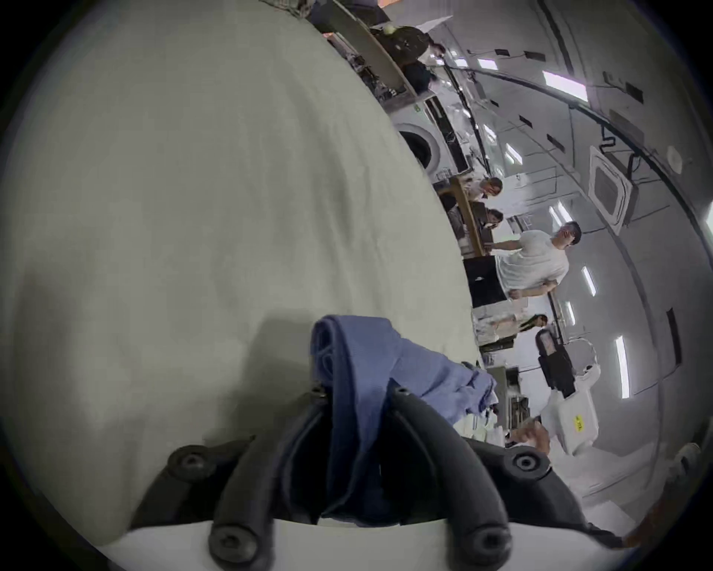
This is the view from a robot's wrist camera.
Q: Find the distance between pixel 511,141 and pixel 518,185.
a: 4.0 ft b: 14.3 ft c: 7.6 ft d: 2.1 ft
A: c
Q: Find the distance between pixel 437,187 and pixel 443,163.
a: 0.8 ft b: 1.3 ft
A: a
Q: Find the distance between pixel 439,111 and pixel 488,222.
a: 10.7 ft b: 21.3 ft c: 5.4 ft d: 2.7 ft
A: c
